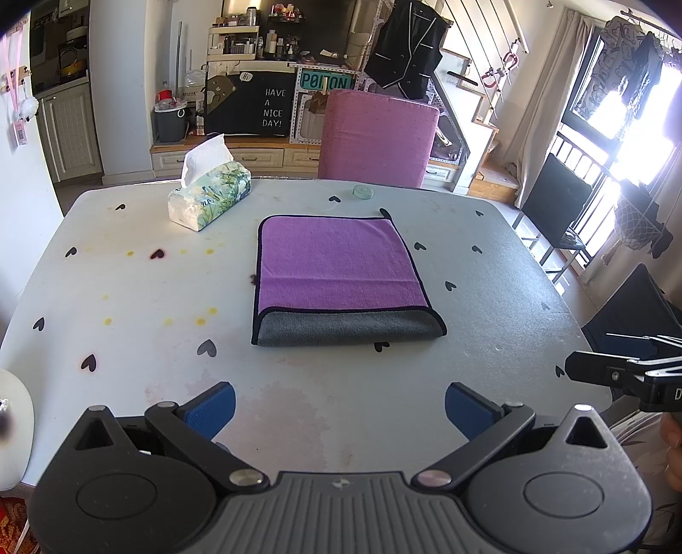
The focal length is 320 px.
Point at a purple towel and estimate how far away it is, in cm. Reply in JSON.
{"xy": [335, 279], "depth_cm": 52.7}
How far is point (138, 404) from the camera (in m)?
0.335
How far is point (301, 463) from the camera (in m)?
0.338
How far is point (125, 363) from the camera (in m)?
0.364
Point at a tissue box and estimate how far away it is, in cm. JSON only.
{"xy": [195, 204], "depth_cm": 51.0}
